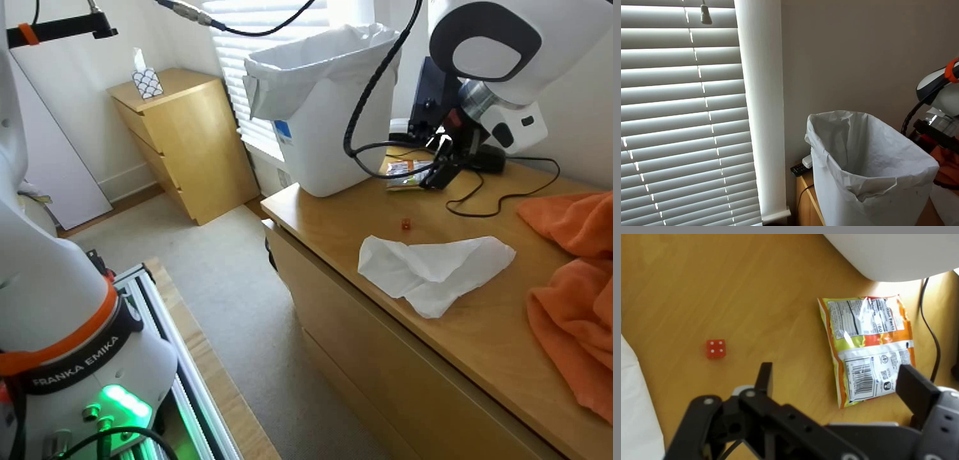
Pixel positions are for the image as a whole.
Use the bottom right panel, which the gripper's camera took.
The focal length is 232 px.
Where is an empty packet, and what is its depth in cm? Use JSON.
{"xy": [862, 349], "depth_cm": 25.5}
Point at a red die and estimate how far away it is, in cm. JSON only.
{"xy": [715, 348], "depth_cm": 20.4}
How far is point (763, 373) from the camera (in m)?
0.138
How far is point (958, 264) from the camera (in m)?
0.196
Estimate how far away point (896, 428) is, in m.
0.093
